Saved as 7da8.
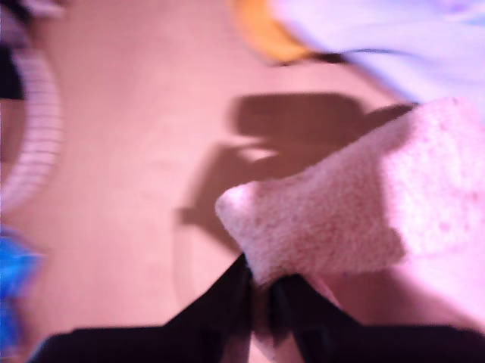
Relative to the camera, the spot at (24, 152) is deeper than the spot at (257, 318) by 24.1 centimeters.
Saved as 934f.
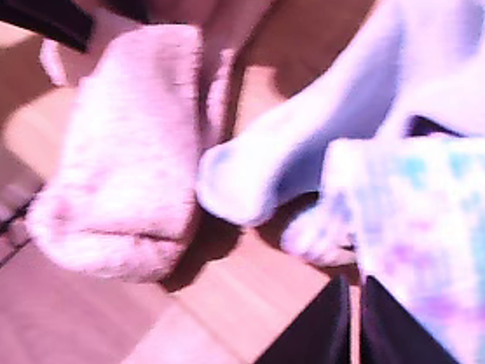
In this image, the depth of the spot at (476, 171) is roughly 22.5 centimeters.
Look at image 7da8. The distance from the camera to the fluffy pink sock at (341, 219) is 12.8 centimeters.
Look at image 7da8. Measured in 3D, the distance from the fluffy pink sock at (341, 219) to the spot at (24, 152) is 34.8 centimeters.
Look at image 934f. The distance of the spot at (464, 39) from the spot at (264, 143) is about 8.6 centimeters.
